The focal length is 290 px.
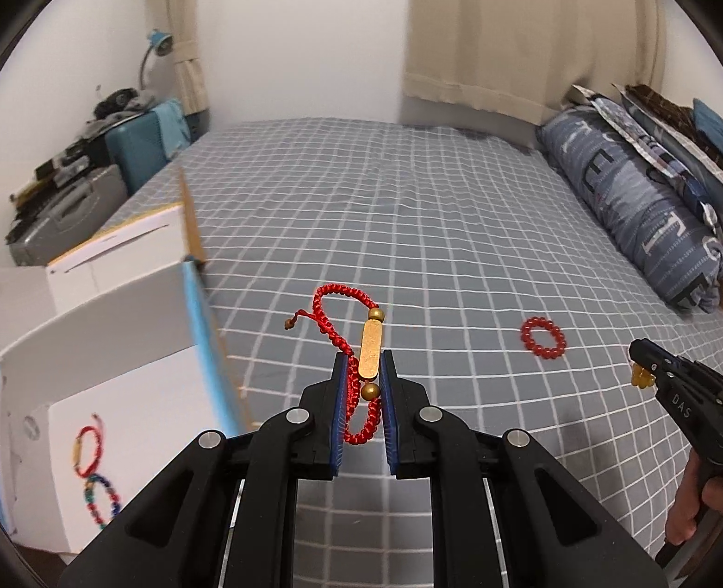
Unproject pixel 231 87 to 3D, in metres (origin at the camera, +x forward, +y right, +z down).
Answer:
(0.869, -0.546, -0.867)

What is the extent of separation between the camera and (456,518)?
0.132 feet

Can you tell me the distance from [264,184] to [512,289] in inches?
24.33

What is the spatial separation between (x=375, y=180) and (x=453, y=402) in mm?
584

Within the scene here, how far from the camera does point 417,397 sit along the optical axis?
8.5cm

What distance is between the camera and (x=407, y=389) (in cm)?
8.9

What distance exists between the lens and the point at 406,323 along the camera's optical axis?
1.162ft

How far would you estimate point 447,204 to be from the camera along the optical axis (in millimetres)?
625

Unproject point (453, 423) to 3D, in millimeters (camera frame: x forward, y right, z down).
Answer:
(70, 25, 36)

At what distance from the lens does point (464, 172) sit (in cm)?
76.8

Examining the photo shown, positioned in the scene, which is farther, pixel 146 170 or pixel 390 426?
pixel 146 170

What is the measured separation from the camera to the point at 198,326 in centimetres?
18.7

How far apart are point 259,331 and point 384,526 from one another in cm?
25.7

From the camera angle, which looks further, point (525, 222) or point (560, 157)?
point (560, 157)

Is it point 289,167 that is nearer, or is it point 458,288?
point 458,288

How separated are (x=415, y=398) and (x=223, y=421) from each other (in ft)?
0.395

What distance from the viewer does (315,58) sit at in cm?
79.9
